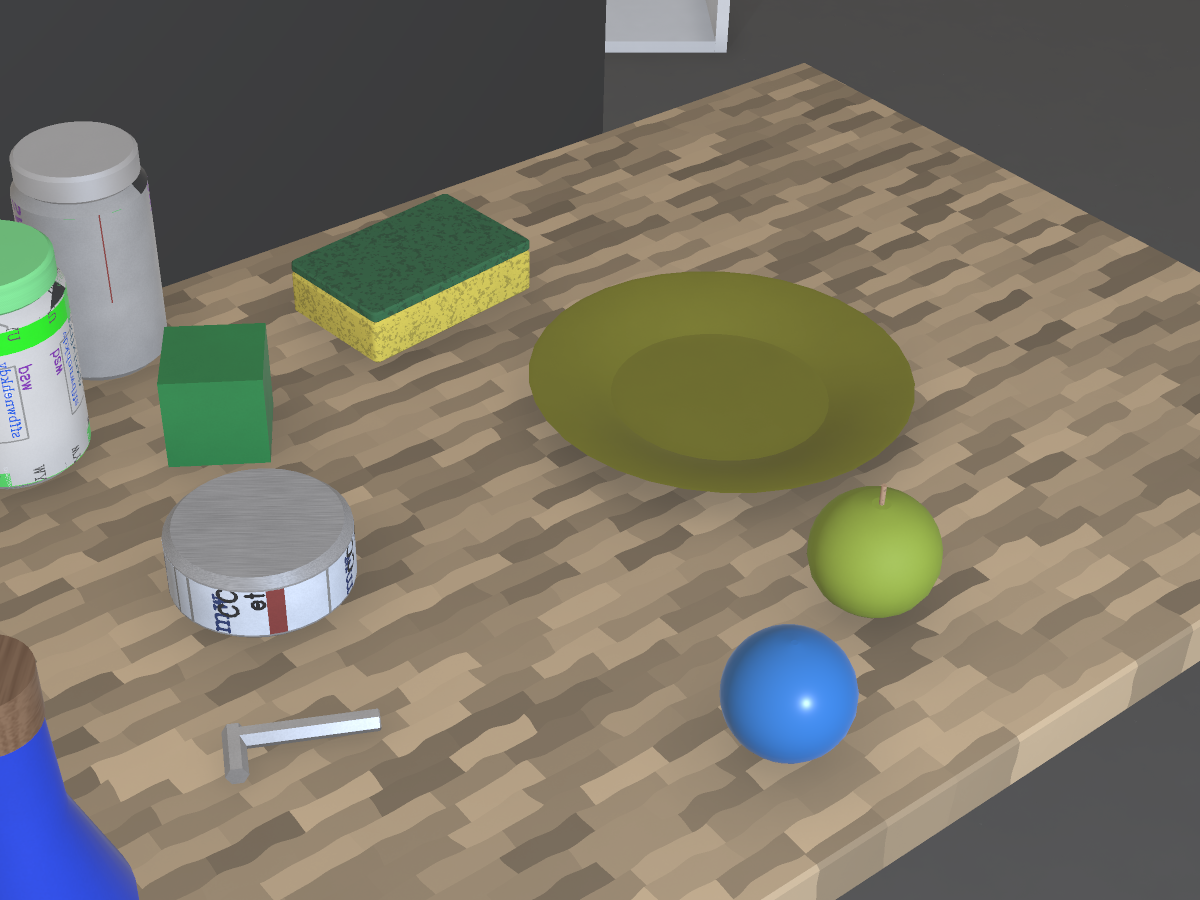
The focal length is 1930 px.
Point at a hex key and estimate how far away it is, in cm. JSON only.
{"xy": [289, 733], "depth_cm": 79.7}
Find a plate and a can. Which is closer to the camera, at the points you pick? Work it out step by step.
Plate: pixel (721, 382), depth ≈ 101.0 cm
Can: pixel (260, 552), depth ≈ 84.4 cm
Comparison: 84.4 < 101.0
Answer: can
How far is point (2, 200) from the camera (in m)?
1.254
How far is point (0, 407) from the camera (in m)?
0.895
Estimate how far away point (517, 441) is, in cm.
97.1
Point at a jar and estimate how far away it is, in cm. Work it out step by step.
Pixel: (96, 239)
Edge pixels: (68, 122), (110, 379)
Span in the image = √((110 - 68)² + (379 - 122)²) = 260 px
Physical span ≈ 13.2 cm
Distance = focal length × physical span / span in the image = 1930 × 13.2 / 260 = 98.0 cm
